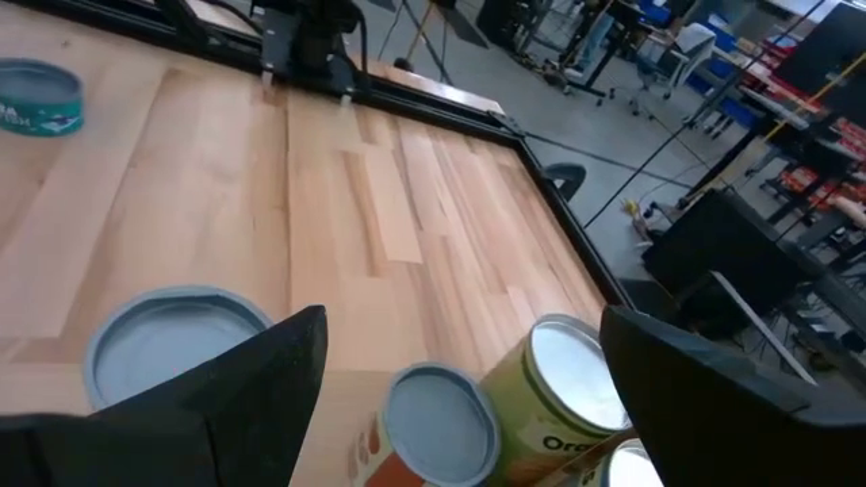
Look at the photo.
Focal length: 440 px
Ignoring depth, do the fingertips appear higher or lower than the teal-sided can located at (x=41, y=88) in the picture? lower
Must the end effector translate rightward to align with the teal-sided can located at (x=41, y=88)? nope
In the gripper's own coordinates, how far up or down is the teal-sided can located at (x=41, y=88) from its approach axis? 0.052 meters up
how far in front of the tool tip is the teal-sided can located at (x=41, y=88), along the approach 0.284 meters
